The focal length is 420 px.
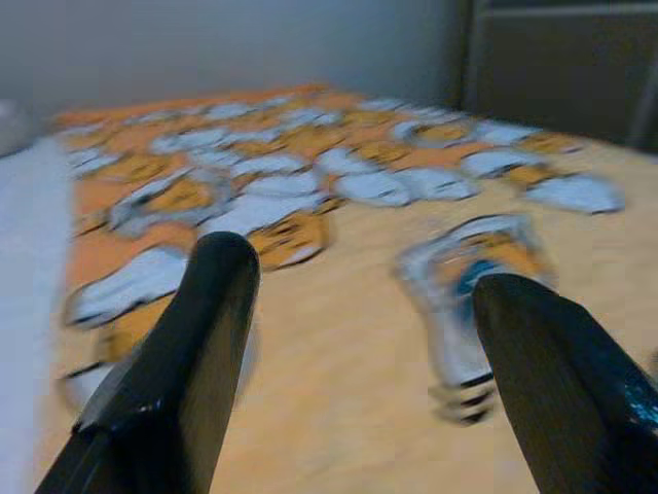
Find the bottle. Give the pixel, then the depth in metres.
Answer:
(455, 334), 0.338 metres

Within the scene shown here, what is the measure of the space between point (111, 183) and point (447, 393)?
0.62m

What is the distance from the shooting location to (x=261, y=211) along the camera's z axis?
559mm

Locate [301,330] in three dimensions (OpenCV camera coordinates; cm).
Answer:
(-2.6, 6.9, 35.2)

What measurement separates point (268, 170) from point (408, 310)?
0.41m

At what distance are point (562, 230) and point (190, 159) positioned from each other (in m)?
0.61

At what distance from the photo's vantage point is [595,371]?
0.07 m

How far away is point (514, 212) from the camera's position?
51.1 centimetres

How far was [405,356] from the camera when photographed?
323 millimetres

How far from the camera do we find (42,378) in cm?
32.9

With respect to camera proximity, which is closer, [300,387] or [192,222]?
[300,387]

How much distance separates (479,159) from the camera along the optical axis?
2.242 ft

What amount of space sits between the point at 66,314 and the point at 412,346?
1.055 feet

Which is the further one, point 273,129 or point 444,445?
point 273,129

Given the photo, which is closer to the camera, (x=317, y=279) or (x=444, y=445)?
(x=444, y=445)

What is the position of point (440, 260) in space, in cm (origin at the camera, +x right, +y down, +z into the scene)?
(10.9, 1.3, 42.8)

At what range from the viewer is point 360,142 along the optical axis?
0.80 m

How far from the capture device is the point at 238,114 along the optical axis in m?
1.03
